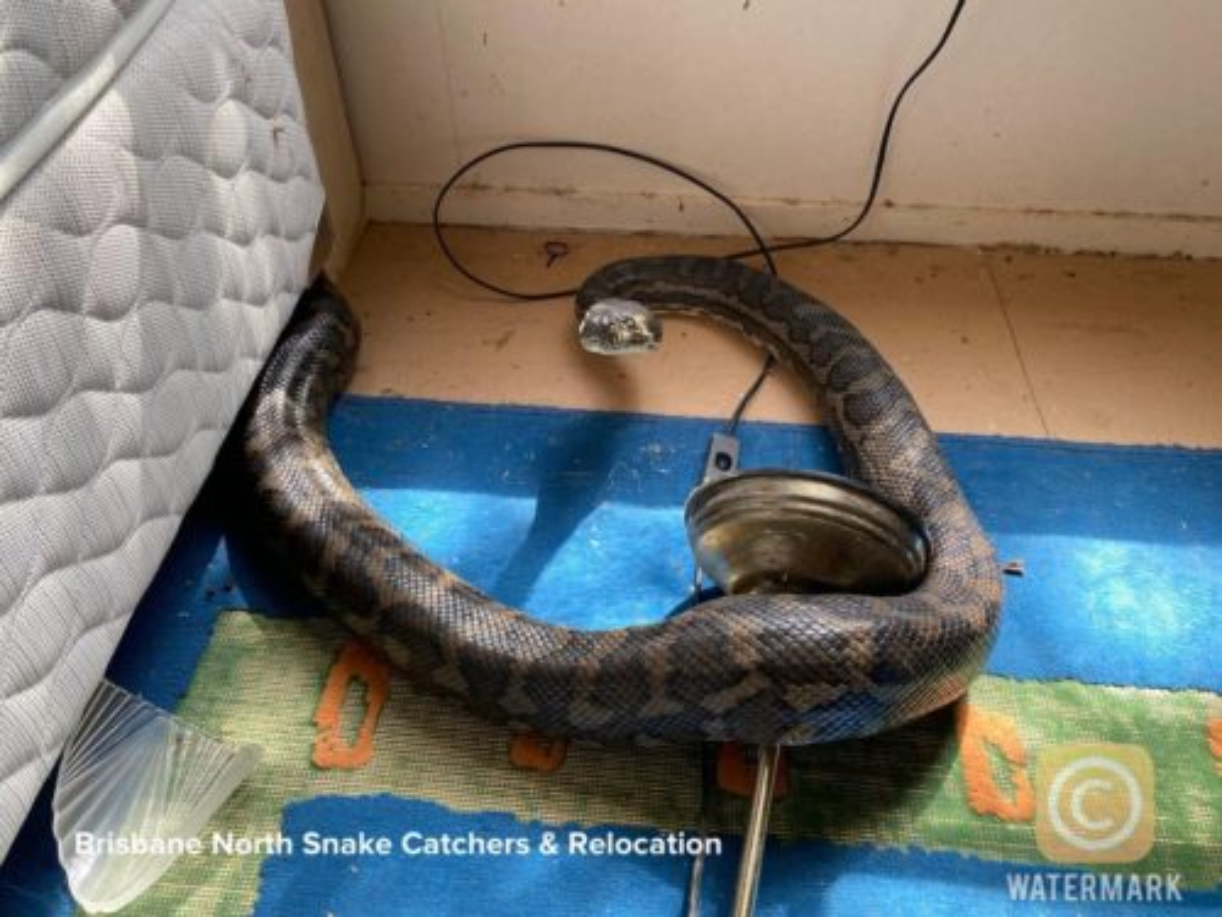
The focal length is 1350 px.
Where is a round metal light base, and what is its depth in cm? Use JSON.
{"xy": [802, 536], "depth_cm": 133.6}
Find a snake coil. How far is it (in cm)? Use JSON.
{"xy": [675, 654], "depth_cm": 125.4}
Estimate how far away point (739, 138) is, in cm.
187.5
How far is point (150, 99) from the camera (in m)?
1.233
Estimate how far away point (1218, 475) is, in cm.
161.0
